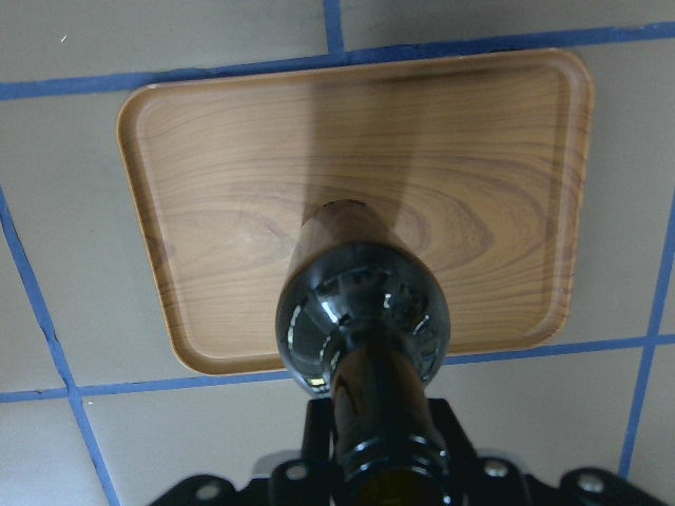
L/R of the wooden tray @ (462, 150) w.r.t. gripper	right
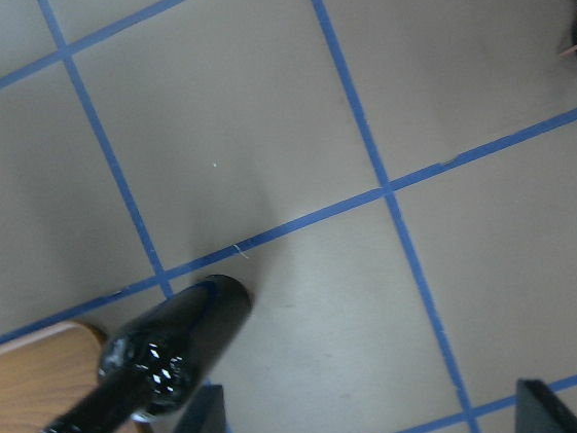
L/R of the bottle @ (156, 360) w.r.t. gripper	left
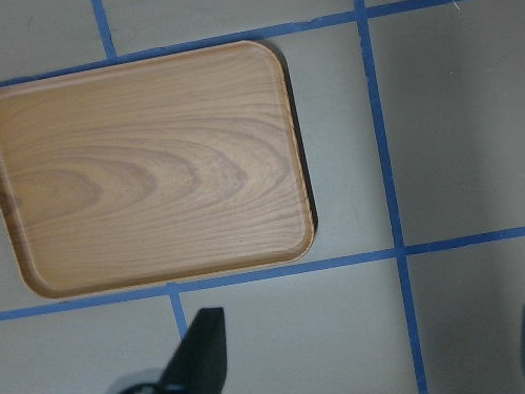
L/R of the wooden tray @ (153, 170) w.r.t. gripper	left
